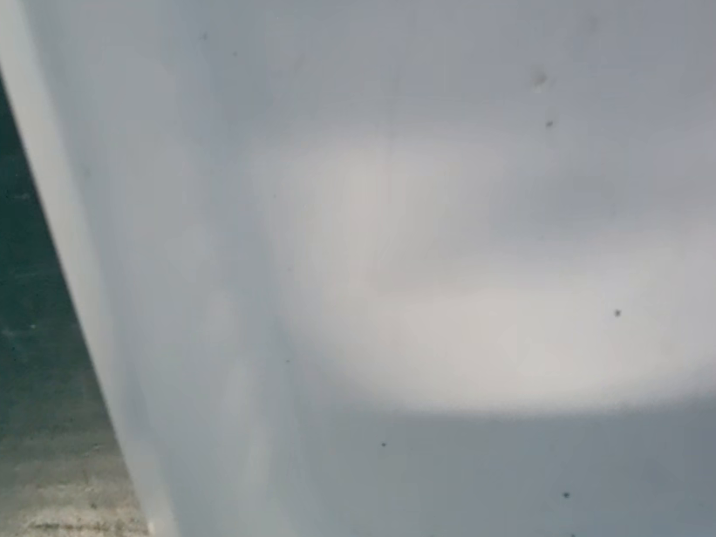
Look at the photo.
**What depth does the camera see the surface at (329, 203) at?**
131 millimeters

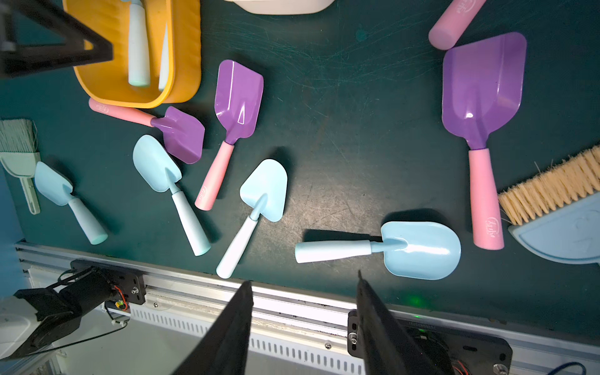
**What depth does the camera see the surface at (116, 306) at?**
461 millimeters

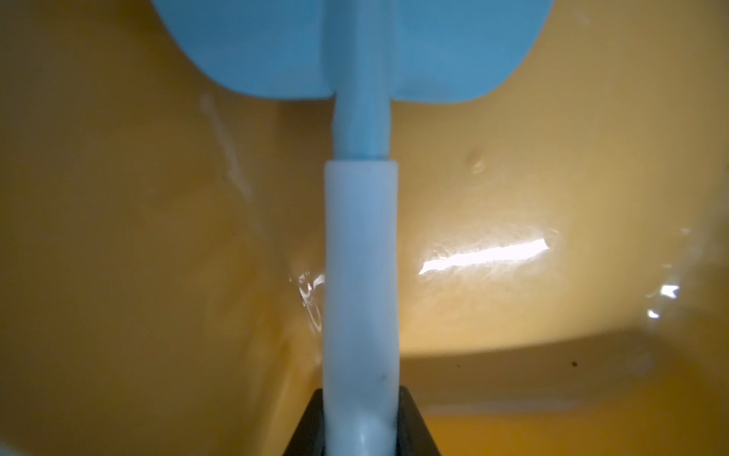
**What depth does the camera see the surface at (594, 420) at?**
108 millimeters

